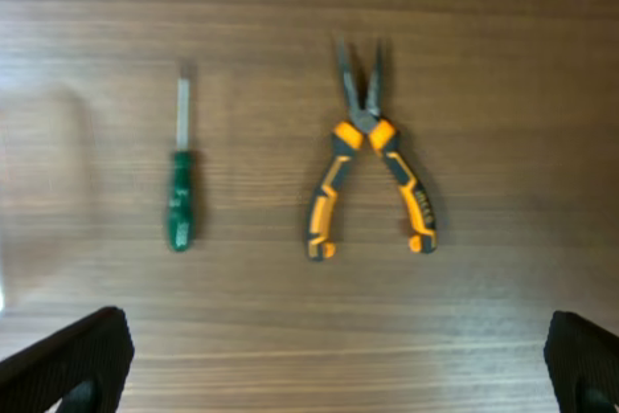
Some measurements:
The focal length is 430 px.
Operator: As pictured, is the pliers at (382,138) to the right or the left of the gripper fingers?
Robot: Right.
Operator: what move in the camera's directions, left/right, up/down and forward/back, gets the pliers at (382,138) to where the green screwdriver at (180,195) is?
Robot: Left 5.6 inches / down 1.6 inches / forward 0.3 inches.
